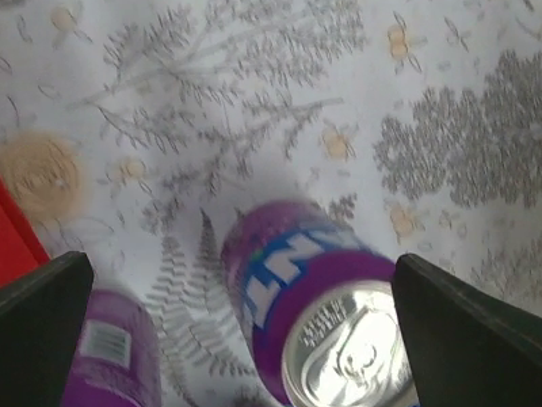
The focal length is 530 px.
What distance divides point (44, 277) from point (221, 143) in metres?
0.160

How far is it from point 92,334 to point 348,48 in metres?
0.185

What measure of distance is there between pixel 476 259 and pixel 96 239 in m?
0.215

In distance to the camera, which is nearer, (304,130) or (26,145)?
(26,145)

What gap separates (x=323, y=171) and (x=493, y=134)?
0.102 meters

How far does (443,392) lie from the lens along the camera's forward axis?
113 millimetres

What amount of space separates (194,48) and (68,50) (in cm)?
6.0

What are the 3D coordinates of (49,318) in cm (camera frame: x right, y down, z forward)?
(-5.0, 2.6, 11.8)

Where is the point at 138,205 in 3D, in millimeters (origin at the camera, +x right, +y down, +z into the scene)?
(-67, 1, 265)

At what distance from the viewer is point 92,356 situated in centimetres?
19.2

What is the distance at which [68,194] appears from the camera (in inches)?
10.08

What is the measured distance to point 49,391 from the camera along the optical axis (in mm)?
118

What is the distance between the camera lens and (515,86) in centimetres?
29.8

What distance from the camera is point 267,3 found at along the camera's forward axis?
0.261 metres

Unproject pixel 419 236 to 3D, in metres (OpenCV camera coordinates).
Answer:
(0.084, 0.019, 0.302)

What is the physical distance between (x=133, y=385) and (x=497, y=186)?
229 mm

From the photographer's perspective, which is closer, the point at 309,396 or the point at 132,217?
the point at 309,396

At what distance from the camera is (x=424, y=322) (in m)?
0.125

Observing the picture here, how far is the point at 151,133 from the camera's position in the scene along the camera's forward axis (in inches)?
10.22

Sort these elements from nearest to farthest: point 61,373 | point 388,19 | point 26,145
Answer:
point 61,373
point 26,145
point 388,19

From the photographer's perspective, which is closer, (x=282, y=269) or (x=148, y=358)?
(x=282, y=269)

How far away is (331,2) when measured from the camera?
26.8 centimetres

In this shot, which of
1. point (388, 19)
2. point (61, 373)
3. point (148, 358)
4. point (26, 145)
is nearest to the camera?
point (61, 373)
